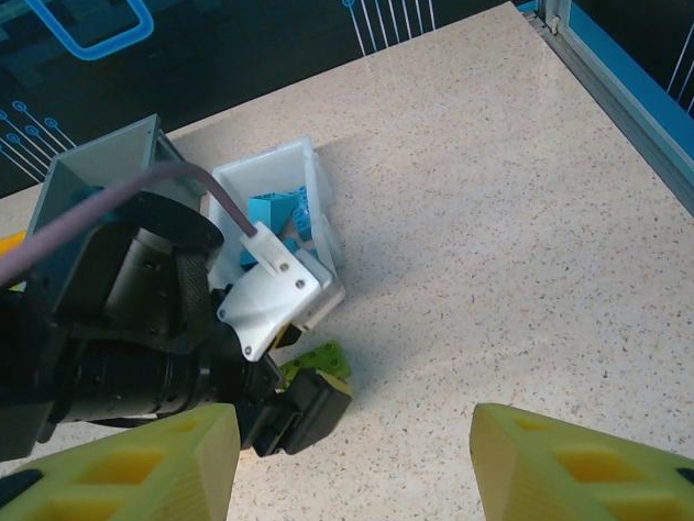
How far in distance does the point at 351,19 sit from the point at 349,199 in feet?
0.975

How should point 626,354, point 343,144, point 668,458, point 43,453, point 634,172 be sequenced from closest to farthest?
point 668,458, point 626,354, point 634,172, point 43,453, point 343,144

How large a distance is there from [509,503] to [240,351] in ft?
0.749

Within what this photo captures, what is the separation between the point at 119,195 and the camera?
0.625 ft

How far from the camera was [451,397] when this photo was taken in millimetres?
354

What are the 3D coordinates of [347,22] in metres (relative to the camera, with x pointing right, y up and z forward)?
(0.000, 0.345, 0.624)

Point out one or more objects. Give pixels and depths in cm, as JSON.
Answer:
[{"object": "white bin", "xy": [270, 162], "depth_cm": 48.2}]

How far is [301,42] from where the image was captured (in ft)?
2.090

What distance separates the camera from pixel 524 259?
40.1 cm

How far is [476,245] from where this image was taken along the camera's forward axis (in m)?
0.425

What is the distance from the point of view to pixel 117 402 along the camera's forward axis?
8.66 inches

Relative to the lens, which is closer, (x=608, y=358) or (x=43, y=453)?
(x=608, y=358)

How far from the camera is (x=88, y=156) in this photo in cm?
54.4

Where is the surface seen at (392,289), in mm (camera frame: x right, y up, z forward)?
(44, -29, 426)

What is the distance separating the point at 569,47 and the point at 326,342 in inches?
19.61

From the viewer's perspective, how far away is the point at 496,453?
0.078 m

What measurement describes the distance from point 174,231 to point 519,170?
0.375 m

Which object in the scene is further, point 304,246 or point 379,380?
point 304,246
